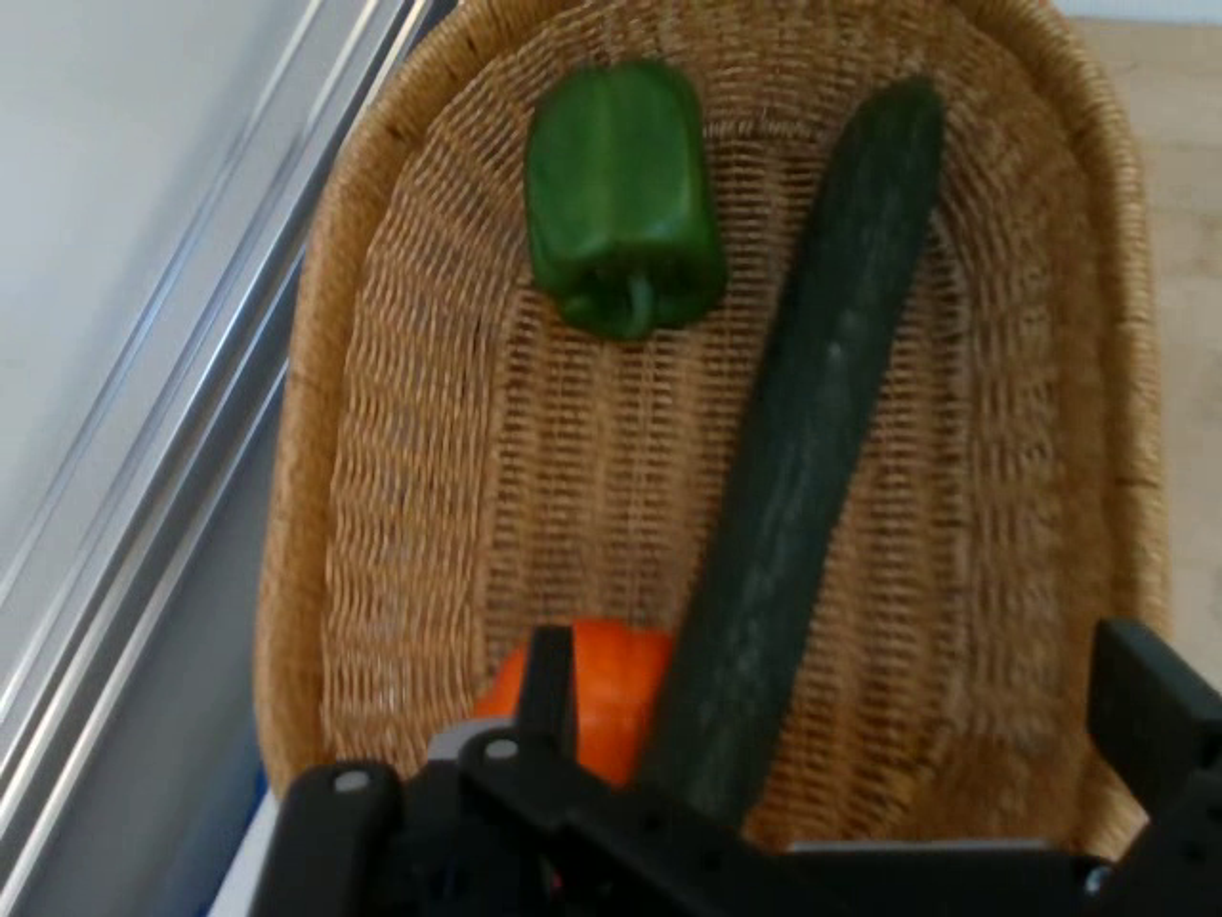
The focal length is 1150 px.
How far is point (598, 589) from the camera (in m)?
0.411
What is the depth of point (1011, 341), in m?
0.382
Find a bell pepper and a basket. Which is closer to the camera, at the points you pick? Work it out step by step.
Bell pepper: at (621, 195), depth ≈ 37.3 cm
Basket: at (401, 497), depth ≈ 41.5 cm
Depths: 37.3 < 41.5
Closer to the camera: bell pepper
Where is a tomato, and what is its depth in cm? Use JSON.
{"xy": [608, 688], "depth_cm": 34.1}
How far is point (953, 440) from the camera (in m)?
0.386
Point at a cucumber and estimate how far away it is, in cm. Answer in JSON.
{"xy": [812, 440], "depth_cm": 34.6}
